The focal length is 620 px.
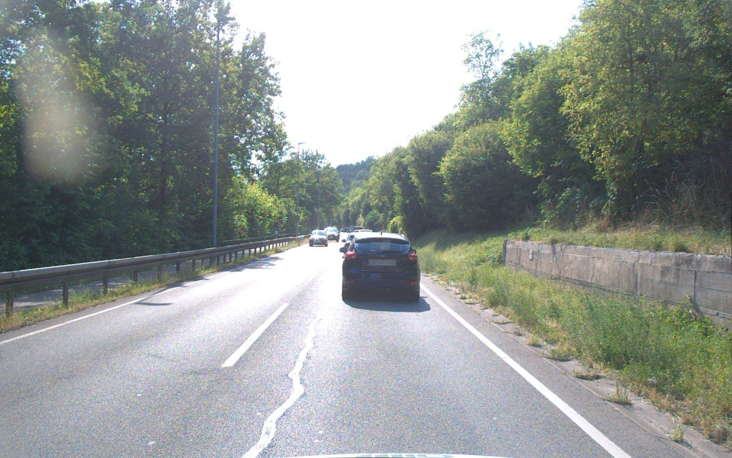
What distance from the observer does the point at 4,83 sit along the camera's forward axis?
17474 millimetres

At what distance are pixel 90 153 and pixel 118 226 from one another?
5.39 meters

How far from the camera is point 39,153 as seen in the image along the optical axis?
1789cm

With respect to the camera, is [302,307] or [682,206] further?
[682,206]

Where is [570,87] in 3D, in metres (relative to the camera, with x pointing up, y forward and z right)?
(3.65, 17.15, 5.54)

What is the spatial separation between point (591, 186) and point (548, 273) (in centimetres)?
561

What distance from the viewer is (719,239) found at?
419 inches

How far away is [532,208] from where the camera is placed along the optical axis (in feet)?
90.8

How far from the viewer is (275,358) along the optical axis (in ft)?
24.1

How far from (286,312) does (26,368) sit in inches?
200

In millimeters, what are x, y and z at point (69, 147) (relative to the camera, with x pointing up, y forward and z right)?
(2150, 17929, -8807)

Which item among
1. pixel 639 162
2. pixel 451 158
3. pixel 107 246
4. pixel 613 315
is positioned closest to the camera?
pixel 613 315

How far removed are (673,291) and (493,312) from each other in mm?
3535

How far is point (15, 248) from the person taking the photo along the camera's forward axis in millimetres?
16349

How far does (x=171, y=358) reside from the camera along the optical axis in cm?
737

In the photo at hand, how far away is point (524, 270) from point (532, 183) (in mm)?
11284

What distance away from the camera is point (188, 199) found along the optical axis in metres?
37.8

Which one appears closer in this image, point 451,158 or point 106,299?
point 106,299

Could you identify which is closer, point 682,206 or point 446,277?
point 682,206

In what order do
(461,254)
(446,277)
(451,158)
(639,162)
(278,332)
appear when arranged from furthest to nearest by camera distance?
(451,158), (461,254), (446,277), (639,162), (278,332)

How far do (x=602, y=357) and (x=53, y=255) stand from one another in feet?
53.8

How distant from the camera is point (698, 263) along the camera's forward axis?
8743mm

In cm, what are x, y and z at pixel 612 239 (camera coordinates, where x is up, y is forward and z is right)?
(-30, 1437, 562)
